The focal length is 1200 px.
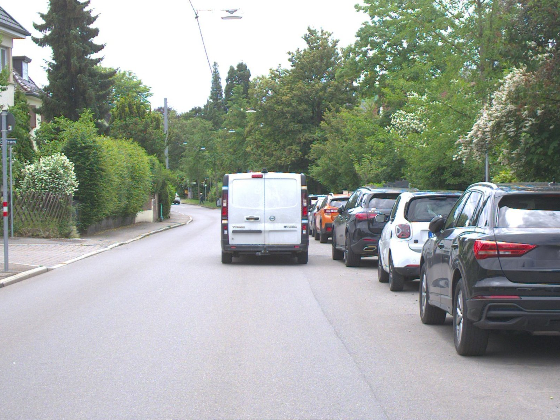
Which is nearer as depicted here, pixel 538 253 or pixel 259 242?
pixel 538 253

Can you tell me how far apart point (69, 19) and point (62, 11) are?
1.14 m

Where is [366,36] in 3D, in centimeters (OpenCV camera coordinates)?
(455, -904, 6296)

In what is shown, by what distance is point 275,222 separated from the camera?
79.8 ft

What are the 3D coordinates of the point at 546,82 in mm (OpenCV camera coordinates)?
(3908, -1865, 17617)

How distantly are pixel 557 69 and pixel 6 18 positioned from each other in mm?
29267

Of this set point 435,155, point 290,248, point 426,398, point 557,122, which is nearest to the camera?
point 426,398

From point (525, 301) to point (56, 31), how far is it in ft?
164

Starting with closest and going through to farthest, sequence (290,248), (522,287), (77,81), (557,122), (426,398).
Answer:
(426,398)
(522,287)
(557,122)
(290,248)
(77,81)

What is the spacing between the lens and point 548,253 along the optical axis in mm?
10210

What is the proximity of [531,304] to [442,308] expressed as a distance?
10.5 feet

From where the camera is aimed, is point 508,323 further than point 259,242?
No

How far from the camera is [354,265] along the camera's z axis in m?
24.5

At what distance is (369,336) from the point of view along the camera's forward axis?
1223 cm

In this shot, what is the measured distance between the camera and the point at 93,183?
42.0m

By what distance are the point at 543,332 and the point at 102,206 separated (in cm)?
3301

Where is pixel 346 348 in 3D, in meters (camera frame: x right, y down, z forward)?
(0.63, 1.30, 11.34)

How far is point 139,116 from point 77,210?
28.7m

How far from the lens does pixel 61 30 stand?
56242 mm

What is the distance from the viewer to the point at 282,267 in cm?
2329

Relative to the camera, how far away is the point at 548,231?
33.6 feet

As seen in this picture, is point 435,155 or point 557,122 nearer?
point 557,122

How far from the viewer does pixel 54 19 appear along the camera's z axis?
56.8 meters
